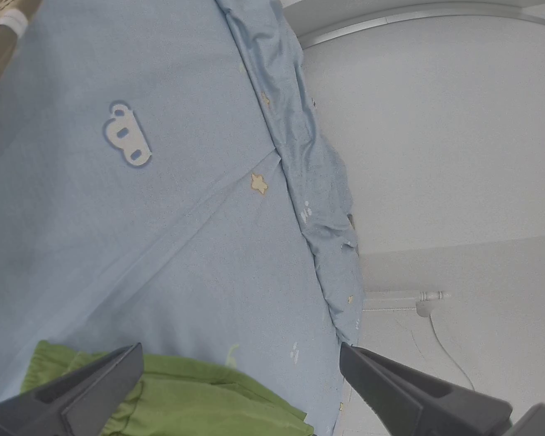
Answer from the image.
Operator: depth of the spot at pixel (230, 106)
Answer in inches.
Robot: 10.8in.
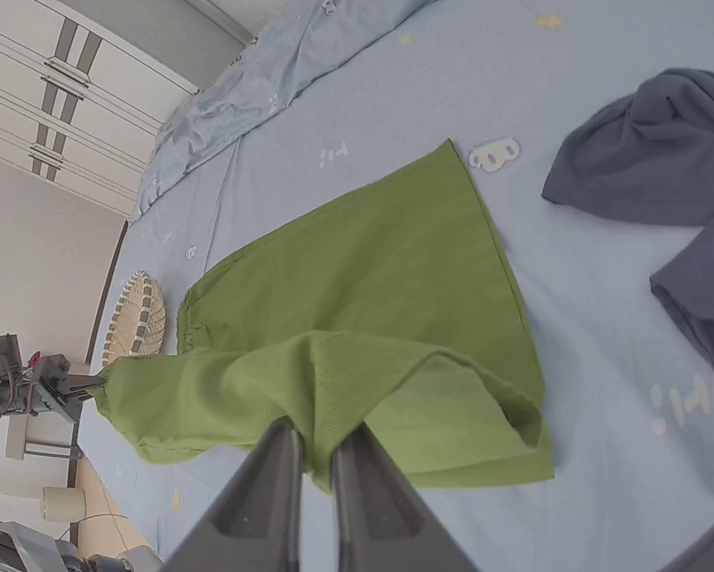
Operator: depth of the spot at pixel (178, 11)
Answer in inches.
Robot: 38.9in.
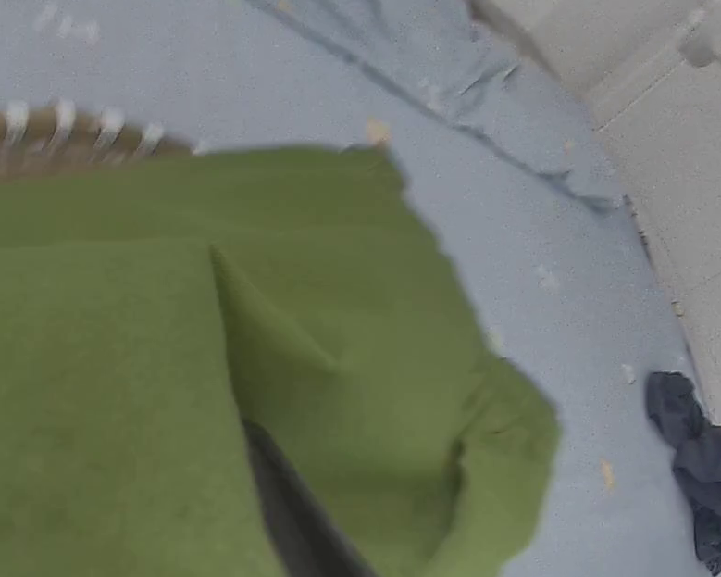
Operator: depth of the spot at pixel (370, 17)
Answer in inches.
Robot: 21.9in.
